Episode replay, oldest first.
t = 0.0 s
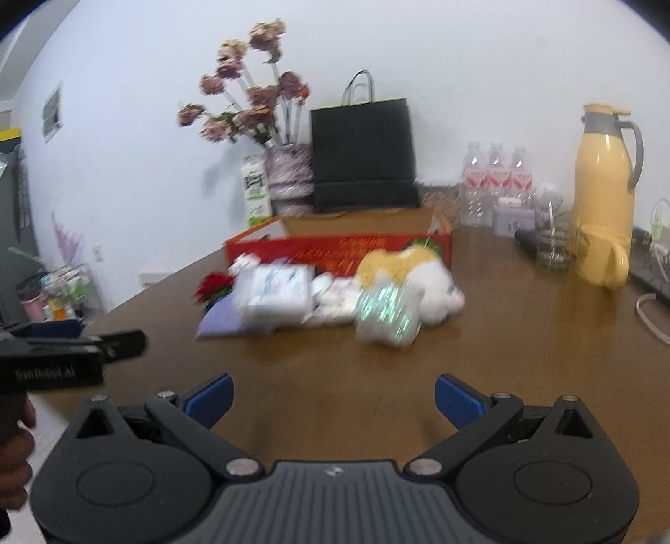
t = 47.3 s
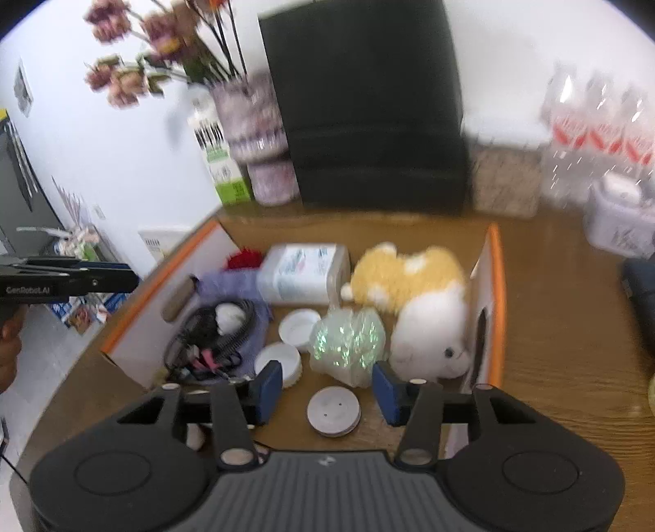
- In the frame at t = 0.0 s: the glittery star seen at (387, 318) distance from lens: 0.272 meters
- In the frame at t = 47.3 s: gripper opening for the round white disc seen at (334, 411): 0.042 meters
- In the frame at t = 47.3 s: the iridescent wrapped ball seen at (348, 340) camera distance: 0.223 meters
